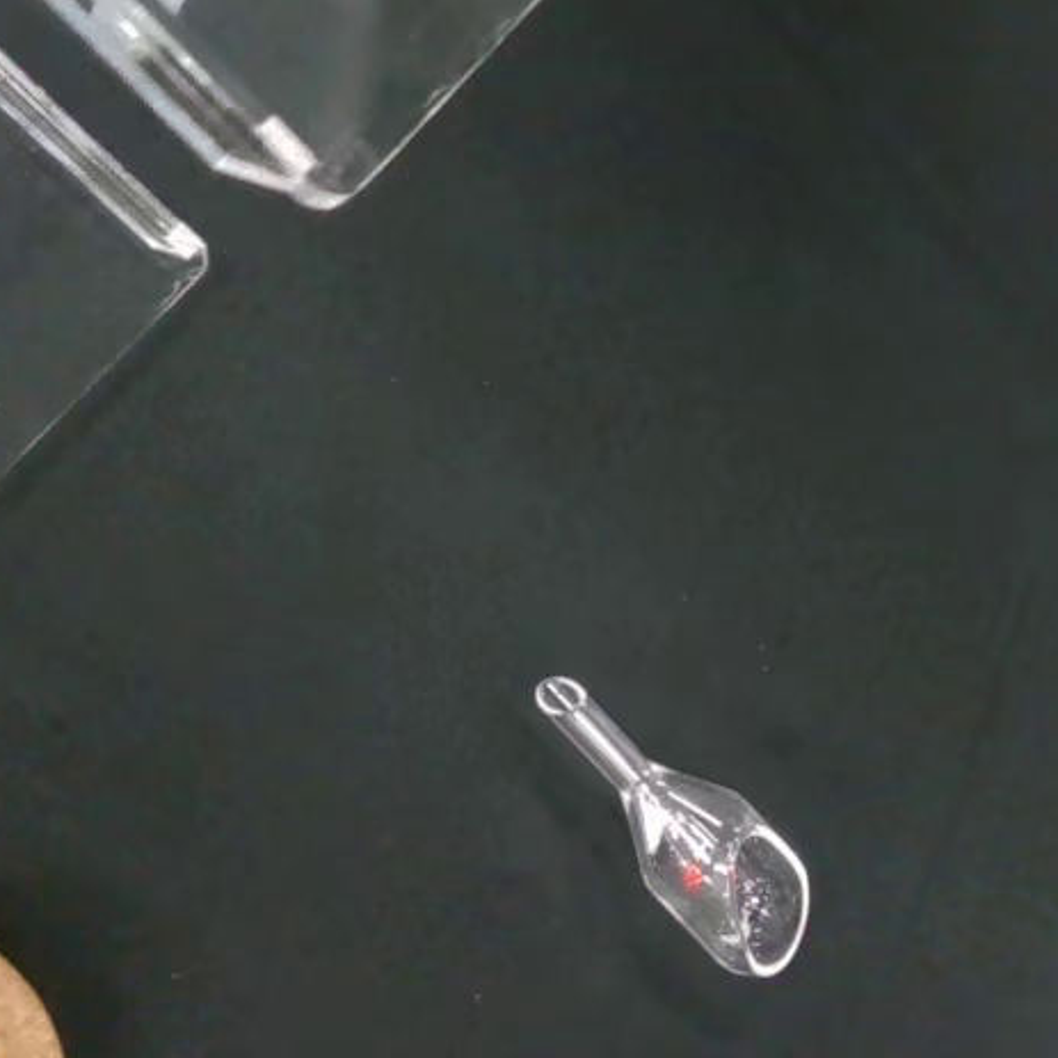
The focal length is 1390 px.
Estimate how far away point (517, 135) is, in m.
0.41
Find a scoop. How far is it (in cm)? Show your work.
Position in the image: (718, 864)
Edges: (542, 682), (796, 948)
Size in pixels = √((796 - 542)² + (948 - 682)²) = 368 px
True size ≈ 10.7 cm
Depth = focal length · true size / size in pixels = 1390 · 10.7 / 368 = 40.4 cm
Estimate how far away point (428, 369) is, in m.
0.38
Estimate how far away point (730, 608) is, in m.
0.43
